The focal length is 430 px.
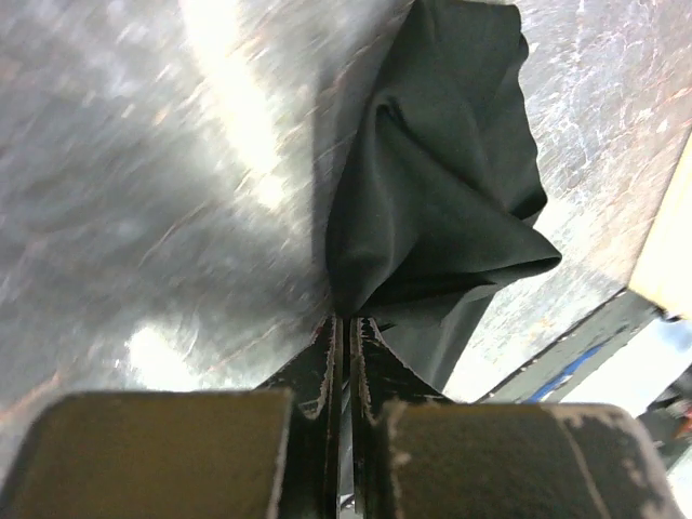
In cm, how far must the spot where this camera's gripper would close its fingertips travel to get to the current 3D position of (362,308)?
1.3

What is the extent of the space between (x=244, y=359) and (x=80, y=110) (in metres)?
0.09

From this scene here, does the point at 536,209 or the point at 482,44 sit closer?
the point at 482,44

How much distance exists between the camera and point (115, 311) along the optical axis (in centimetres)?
10.3

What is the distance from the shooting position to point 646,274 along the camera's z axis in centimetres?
32.1

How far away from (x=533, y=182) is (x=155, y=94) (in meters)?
0.14

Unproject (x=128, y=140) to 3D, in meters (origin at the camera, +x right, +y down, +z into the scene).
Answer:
(-0.046, -0.025, 0.086)

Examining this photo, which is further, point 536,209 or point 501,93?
point 536,209

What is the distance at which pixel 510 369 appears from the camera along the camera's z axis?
28.7 cm

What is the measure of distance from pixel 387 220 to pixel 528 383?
0.26 meters

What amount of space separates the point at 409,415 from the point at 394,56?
98 mm

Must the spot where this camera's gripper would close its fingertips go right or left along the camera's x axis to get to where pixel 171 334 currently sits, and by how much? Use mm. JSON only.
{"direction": "left", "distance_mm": 48}

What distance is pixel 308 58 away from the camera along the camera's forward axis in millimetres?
98

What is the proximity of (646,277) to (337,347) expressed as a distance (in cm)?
31.8

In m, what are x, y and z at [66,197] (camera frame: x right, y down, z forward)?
(-0.058, -0.013, 0.085)

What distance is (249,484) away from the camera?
1.19 inches

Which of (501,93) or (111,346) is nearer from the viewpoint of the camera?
(111,346)

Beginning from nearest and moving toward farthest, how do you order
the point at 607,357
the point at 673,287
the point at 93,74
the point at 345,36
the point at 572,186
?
the point at 93,74
the point at 345,36
the point at 572,186
the point at 673,287
the point at 607,357

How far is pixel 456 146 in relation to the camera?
0.13m

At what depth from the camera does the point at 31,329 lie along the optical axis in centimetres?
9.4

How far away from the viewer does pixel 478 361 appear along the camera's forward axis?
9.75 inches

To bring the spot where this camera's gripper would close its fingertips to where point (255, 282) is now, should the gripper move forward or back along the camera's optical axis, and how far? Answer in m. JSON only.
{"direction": "back", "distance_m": 0.026}

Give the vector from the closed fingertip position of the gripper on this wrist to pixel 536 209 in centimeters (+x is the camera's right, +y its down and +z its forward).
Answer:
(8.0, -4.1, 3.0)

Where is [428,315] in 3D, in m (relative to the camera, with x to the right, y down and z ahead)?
(0.027, 0.019, 0.147)

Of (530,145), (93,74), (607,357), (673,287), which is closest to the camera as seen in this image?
(93,74)

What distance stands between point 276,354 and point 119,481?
117mm

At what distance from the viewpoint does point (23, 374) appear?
0.323ft
